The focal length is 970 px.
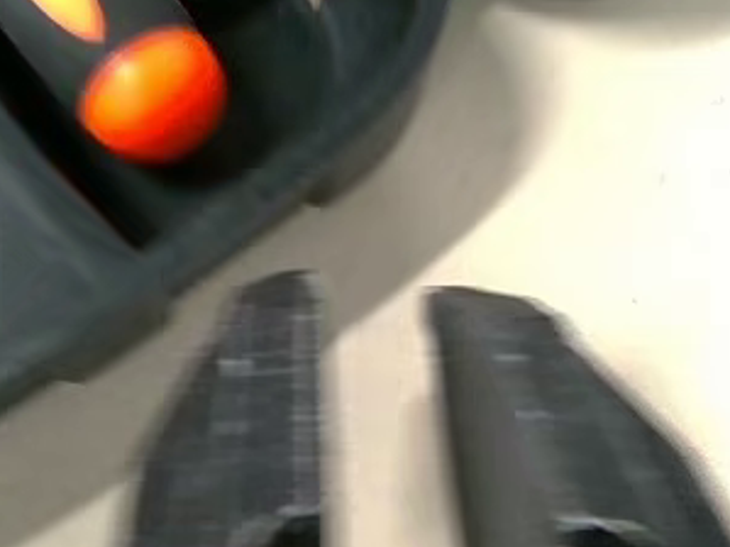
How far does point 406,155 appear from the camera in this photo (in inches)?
5.94

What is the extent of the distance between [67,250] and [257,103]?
4.3cm

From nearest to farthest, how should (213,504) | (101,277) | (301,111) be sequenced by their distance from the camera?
(213,504) < (101,277) < (301,111)

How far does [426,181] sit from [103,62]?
51 mm

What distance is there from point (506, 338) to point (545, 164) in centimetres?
5.9

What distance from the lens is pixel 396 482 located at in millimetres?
134

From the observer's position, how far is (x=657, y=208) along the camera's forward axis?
0.476 ft

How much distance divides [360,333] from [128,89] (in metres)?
0.048

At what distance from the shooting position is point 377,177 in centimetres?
15.0

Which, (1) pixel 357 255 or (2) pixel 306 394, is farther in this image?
(1) pixel 357 255

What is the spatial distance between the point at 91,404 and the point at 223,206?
3.6 centimetres

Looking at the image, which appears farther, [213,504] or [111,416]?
[111,416]

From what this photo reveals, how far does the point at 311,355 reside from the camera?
0.087 m

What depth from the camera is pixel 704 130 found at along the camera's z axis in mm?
149

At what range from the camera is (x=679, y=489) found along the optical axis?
0.076 m

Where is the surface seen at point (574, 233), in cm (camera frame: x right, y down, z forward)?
(3.1, -0.6, 14.4)

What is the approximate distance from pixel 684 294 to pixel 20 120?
0.323 ft

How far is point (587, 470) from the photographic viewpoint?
76 millimetres

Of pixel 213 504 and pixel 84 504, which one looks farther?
pixel 84 504

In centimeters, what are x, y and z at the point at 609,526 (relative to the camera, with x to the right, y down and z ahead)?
(1.8, 1.8, 7.1)

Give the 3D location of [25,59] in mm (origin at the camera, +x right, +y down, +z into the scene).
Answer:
(-52, -33, 148)

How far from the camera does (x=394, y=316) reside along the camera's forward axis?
0.142 m

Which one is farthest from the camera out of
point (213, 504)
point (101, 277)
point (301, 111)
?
point (301, 111)
